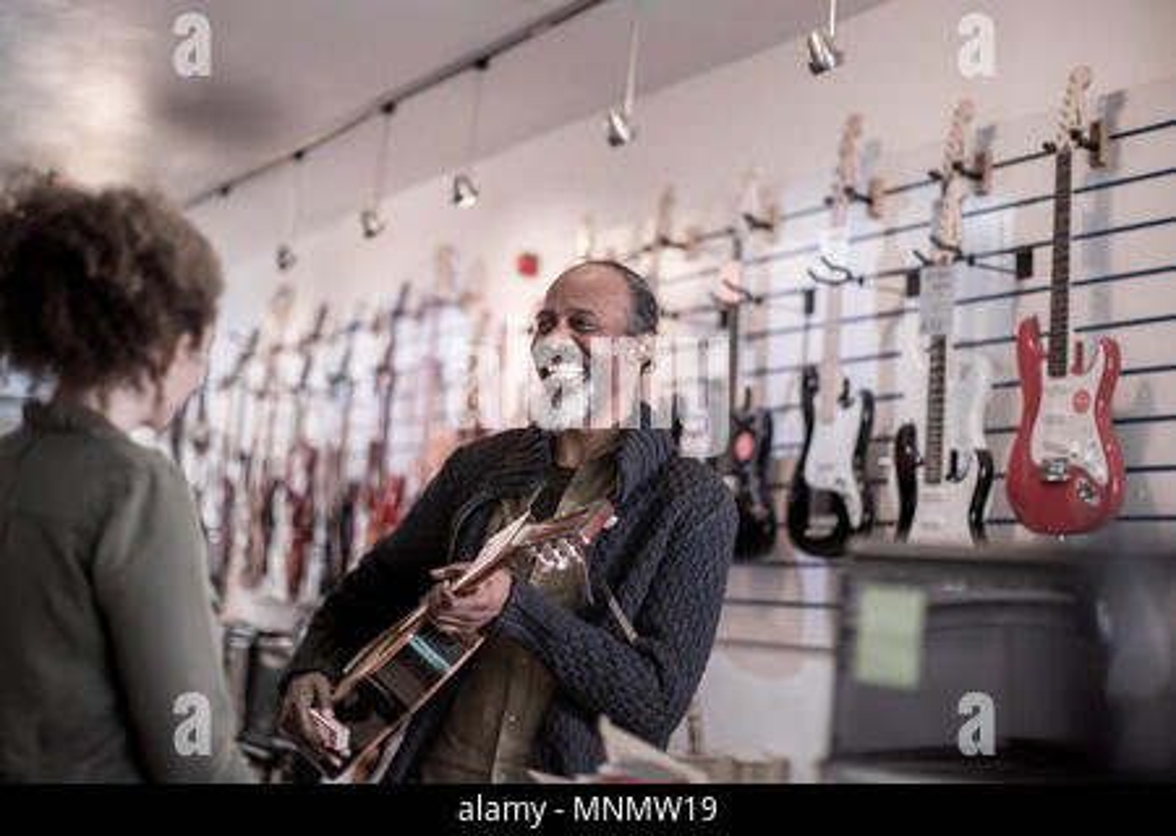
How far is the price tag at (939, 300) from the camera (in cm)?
363.3
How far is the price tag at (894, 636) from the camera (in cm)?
103.7
